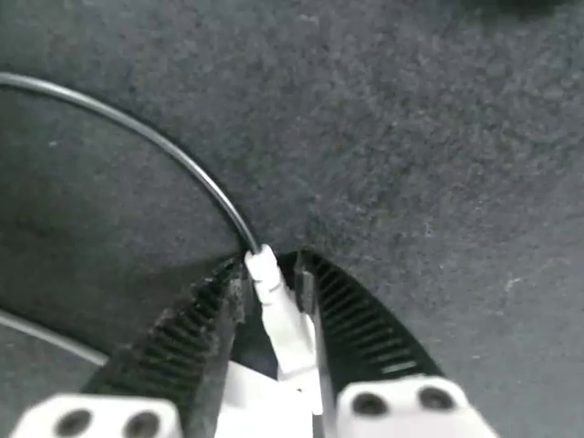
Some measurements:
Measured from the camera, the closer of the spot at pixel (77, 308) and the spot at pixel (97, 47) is the spot at pixel (97, 47).
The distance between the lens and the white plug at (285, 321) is 120 millimeters.
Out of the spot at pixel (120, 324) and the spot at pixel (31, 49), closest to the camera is the spot at pixel (31, 49).
